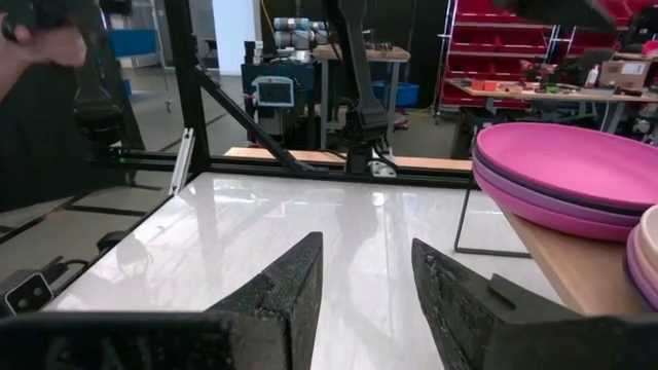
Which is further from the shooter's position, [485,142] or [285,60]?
[285,60]

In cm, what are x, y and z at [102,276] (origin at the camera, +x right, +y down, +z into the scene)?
(-30.5, 12.0, 44.2)

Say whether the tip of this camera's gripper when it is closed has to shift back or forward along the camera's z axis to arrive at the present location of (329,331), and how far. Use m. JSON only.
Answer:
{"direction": "forward", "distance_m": 0.268}

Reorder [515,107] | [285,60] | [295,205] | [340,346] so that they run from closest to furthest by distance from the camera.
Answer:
[340,346] < [295,205] < [285,60] < [515,107]

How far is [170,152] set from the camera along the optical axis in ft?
2.692

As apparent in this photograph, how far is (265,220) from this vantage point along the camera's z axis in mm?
583

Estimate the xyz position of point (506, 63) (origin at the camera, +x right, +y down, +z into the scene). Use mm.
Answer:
(1913, -1350, 3589)

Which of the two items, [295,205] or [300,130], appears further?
[300,130]

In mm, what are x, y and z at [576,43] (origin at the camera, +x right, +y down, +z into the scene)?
(2589, -1514, 3467)

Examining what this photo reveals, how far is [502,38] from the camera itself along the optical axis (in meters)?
3.540

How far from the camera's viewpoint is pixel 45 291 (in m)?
0.395

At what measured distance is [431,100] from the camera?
12.868 ft

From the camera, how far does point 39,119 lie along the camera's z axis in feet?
7.575

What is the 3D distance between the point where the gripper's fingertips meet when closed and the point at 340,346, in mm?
293

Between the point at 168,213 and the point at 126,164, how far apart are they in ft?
0.913

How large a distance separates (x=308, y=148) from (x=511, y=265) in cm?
251.7

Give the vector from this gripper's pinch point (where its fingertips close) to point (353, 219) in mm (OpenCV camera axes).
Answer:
(30, 38, 482)

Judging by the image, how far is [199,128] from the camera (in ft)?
2.367

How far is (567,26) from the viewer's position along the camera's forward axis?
0.359m

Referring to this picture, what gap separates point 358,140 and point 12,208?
9.286 feet

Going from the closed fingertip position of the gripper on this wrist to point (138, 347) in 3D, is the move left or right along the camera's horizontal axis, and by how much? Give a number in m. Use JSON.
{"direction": "left", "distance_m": 0.032}

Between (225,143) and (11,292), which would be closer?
(11,292)

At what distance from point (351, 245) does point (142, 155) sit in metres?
0.585

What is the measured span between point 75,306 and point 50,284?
0.049 metres

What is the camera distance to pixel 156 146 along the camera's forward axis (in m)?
3.265

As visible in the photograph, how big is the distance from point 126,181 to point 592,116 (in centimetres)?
435.9

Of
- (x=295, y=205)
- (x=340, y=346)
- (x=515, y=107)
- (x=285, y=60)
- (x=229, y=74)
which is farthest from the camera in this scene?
(x=229, y=74)
